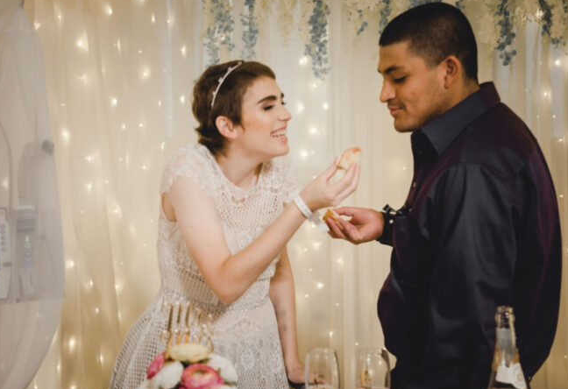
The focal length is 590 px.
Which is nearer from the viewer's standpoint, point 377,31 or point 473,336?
point 473,336

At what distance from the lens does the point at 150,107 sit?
3069mm

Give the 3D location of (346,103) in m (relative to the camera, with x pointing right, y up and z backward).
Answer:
(0.34, 0.49, -3.16)

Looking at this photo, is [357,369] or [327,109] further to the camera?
[327,109]

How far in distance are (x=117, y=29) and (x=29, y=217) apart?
4.15 feet

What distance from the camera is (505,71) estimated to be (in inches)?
123

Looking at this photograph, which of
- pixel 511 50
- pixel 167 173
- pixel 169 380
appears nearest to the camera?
pixel 169 380

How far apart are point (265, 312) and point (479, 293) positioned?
3.06ft

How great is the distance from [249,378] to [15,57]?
54.0 inches

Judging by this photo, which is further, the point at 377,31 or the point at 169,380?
the point at 377,31

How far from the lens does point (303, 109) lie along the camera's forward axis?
3.18 m

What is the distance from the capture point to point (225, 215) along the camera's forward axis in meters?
2.02

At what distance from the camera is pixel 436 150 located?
5.18 ft

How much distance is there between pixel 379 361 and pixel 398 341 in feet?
1.33

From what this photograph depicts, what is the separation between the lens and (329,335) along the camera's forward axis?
3226 millimetres

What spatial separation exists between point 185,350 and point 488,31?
95.9 inches

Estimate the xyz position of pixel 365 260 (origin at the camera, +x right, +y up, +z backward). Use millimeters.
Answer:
(437, -357, -3193)

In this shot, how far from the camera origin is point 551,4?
3.00m

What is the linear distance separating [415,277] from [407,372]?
0.79 ft

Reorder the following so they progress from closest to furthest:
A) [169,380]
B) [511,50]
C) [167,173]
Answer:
[169,380], [167,173], [511,50]

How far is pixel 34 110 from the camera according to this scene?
83.0 inches

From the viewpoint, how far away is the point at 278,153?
2.05m

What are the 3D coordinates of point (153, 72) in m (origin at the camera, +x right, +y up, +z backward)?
(-0.68, 0.64, -3.06)
